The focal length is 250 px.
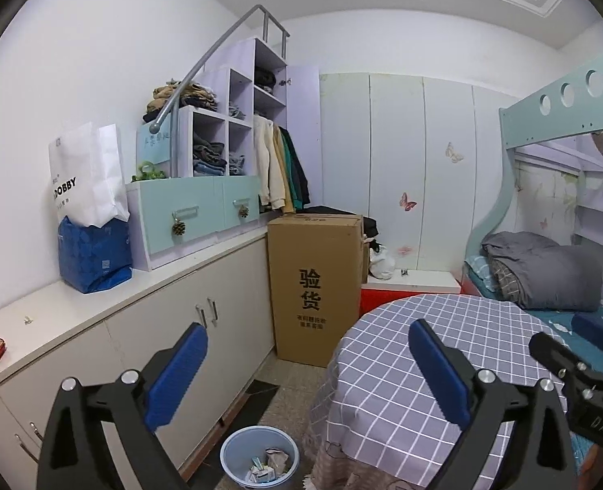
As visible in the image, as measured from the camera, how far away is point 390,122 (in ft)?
5.018

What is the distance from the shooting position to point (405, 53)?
133.6 centimetres

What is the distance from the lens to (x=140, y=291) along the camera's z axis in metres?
0.564

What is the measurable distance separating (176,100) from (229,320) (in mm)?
907

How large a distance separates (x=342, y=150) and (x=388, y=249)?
785 mm

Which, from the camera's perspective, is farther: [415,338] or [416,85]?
[416,85]

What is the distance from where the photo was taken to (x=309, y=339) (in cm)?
129.9

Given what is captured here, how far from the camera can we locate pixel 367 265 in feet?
5.077

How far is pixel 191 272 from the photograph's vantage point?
762 millimetres

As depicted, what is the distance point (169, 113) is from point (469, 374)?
109.9cm

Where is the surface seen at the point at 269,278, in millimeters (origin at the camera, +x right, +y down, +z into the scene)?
(-167, 175, 1314)

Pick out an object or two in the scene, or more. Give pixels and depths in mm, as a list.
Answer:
- pale blue plastic bin [259,461]: 663 mm

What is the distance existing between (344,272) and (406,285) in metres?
0.568

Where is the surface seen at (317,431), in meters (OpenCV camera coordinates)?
(0.042, 0.507, 0.544)

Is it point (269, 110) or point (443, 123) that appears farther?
point (269, 110)

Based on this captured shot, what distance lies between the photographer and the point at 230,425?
2.959ft

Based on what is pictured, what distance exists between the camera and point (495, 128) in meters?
1.260

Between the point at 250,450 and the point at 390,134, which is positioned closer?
the point at 250,450
